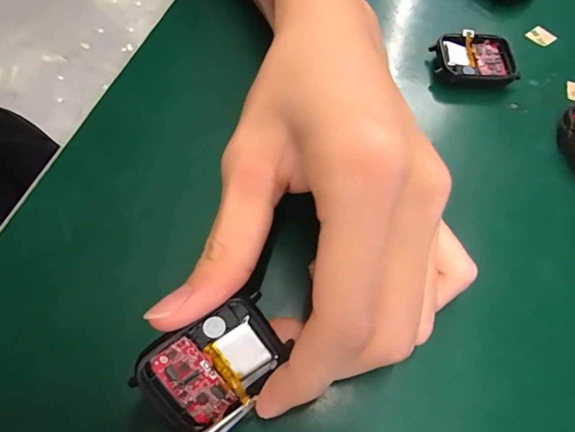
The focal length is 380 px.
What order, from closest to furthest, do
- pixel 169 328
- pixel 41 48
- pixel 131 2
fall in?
pixel 169 328 < pixel 41 48 < pixel 131 2

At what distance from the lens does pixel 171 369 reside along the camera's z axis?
0.126 meters

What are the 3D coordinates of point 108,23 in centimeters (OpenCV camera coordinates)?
(-62.8, -67.6, 136.7)

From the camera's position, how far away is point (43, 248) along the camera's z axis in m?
0.171

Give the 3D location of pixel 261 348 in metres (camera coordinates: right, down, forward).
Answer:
(-0.009, 0.046, 0.131)

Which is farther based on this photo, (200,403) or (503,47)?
(503,47)

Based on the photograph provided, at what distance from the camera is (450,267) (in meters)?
0.141

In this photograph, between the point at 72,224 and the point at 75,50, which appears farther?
the point at 75,50

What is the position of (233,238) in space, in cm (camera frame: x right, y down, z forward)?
(-1.8, 0.8, 12.6)

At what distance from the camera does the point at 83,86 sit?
1265 mm

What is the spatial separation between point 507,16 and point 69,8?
5.162 ft

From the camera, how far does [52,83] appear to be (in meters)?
1.256

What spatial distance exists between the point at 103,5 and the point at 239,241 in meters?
1.638

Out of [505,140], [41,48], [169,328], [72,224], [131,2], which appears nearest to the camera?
[169,328]

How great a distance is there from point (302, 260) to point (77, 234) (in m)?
0.101

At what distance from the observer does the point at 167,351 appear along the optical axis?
0.411 ft

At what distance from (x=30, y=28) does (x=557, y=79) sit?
1587 millimetres

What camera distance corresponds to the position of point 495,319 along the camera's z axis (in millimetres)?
153

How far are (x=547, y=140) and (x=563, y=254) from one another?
0.222ft

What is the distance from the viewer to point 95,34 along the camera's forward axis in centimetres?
134.5

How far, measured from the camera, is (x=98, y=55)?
4.310 feet

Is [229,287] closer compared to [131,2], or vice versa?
[229,287]

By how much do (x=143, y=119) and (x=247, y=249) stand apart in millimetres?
124
